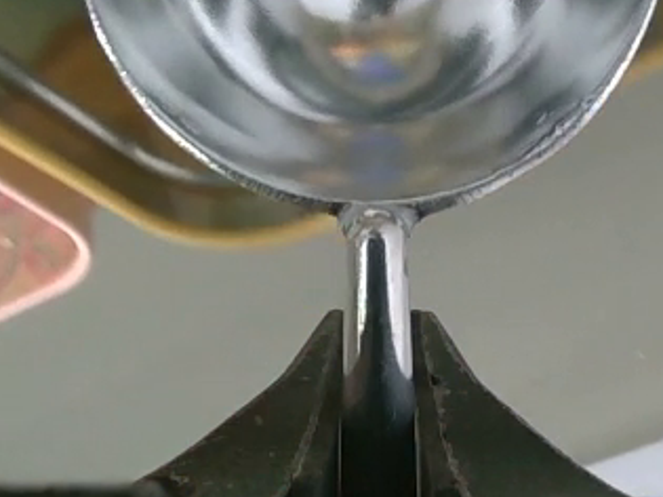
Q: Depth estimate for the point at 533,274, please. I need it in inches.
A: around 10.3 in
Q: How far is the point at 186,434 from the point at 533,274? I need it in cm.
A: around 14.8 cm
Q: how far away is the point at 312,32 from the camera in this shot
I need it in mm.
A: around 103 mm
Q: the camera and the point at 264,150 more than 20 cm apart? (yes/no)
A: no
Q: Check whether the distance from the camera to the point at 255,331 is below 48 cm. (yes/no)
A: yes
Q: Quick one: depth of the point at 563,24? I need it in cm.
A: around 10.3 cm
